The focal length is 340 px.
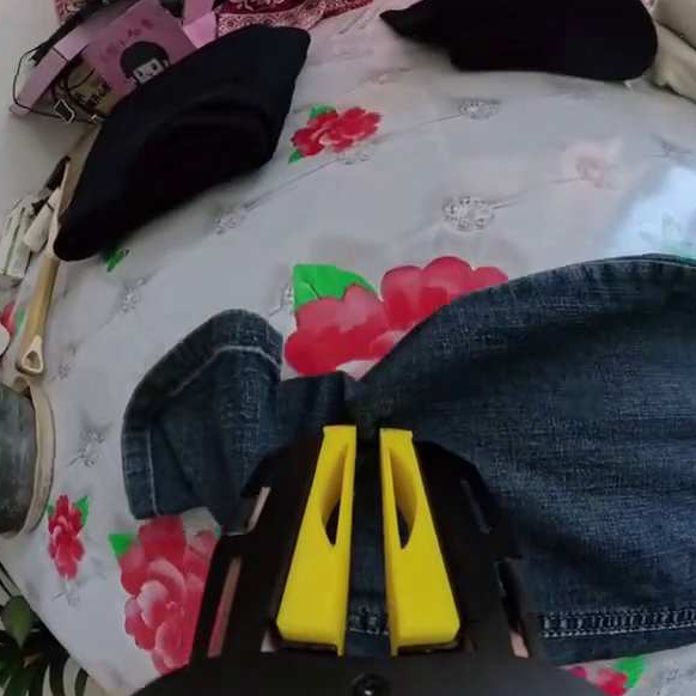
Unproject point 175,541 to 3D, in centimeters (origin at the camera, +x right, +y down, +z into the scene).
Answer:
(-12.4, 12.5, 19.0)

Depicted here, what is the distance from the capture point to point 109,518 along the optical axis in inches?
8.43

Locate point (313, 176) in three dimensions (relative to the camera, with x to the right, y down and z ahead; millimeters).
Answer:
(-29, -142, 266)

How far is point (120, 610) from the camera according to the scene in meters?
0.178

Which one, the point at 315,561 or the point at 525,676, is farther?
the point at 315,561

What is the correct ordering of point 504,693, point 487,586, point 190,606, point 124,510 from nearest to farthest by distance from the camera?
point 504,693, point 487,586, point 190,606, point 124,510

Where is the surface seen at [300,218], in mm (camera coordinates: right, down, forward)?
(-36, -99, 250)

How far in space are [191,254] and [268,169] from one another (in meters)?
0.101

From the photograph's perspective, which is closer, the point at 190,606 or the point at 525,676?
the point at 525,676

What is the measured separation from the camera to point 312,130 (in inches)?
11.61

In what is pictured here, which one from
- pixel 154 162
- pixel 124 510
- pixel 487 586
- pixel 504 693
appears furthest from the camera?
pixel 154 162

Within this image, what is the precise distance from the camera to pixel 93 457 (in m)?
0.241

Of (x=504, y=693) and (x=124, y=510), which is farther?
(x=124, y=510)

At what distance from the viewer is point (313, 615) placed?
0.053 m

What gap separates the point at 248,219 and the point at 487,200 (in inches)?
7.17

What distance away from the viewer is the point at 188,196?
0.989ft

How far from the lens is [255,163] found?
0.270 m

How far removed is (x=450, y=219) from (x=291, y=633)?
9.02 inches

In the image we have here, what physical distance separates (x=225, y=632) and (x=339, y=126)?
1.166 feet

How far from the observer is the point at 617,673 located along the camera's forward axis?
8.3cm

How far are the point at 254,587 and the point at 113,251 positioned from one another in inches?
16.09

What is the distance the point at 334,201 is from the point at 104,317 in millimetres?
248

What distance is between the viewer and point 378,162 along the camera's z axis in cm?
25.2
